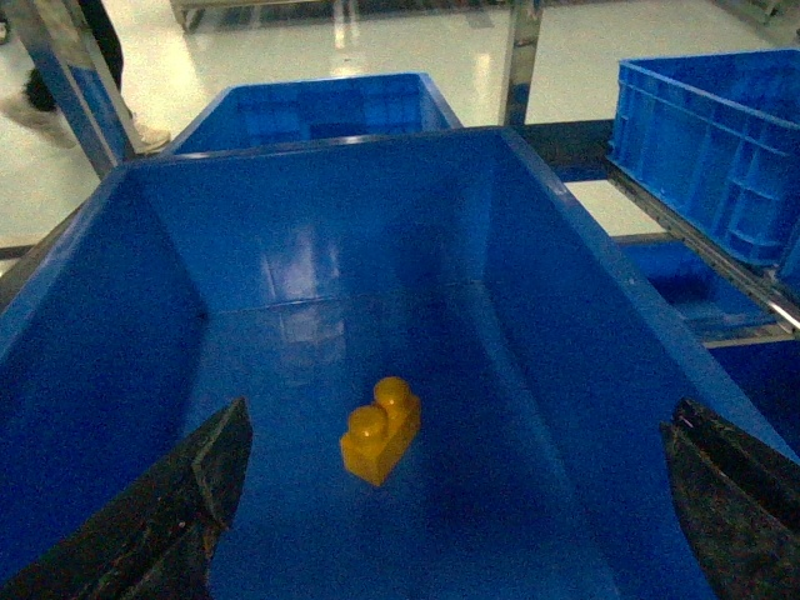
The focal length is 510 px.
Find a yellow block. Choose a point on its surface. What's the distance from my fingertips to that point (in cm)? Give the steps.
Where the fingertips would meet: at (454, 425), depth ≈ 10.0 cm
Yellow block: at (381, 428), depth ≈ 34.7 cm
Forward = object depth − fingertip depth = 34.7 − 10.0 = 24.7 cm
Right of the fingertips ≈ -2.8 cm
Down from the fingertips ≈ 5.8 cm
Total distance = √(forward² + right² + down²) = √(24.7² + (-2.8)² + 5.8²) = 25.5 cm
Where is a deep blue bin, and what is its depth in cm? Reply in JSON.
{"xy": [404, 103], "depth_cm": 82.6}
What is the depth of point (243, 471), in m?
0.10
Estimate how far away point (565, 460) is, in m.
0.37
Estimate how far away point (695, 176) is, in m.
0.67
